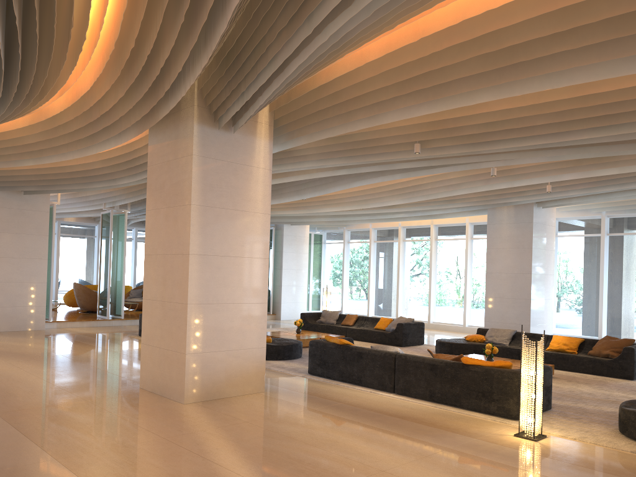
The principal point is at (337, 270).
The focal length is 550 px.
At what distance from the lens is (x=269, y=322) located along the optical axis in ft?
62.3

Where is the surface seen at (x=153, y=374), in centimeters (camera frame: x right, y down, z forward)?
(-249, 142, 747)

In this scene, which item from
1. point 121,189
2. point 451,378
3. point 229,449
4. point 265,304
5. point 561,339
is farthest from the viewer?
point 121,189

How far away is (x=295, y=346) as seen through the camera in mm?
10719

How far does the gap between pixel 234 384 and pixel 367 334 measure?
690 centimetres

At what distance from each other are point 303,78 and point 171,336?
3619 mm

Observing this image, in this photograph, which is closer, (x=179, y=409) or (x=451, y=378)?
(x=179, y=409)

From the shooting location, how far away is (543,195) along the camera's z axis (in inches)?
472

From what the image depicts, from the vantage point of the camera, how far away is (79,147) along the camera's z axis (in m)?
8.90

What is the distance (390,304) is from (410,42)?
594 inches

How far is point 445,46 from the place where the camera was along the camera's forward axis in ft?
17.0

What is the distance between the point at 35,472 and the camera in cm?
443

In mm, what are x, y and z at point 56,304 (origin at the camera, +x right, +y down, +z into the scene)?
(-11072, 1357, 21760)

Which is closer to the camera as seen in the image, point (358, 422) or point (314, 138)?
point (358, 422)

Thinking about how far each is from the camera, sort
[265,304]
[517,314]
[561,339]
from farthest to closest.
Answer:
[517,314] → [561,339] → [265,304]

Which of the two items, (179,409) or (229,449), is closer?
(229,449)

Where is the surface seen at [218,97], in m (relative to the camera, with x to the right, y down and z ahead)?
(-1.44, -2.09, 6.67)

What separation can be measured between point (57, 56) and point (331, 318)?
34.2 feet

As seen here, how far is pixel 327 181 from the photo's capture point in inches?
465

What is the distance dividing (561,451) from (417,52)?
165 inches

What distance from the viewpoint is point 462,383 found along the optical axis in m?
7.01

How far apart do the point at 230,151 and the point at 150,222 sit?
154 centimetres

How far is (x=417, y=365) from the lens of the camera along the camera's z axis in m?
7.52
